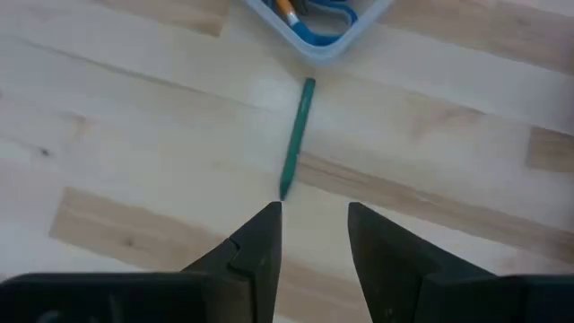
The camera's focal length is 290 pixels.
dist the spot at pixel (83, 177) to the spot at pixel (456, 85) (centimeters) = 28
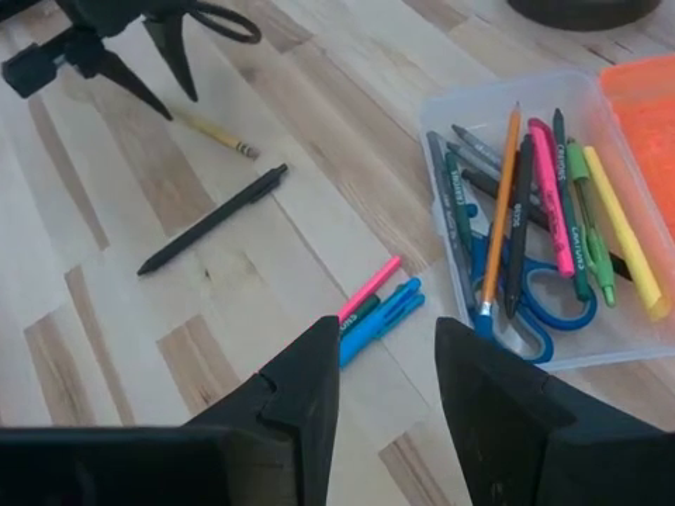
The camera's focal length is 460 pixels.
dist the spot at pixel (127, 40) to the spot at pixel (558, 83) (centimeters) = 44
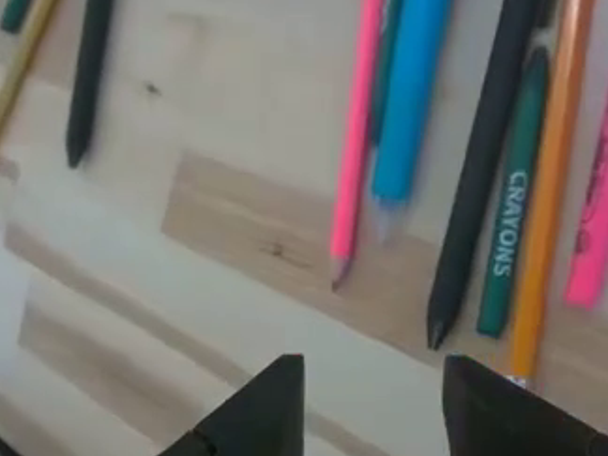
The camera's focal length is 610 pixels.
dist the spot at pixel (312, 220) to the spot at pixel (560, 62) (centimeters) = 10
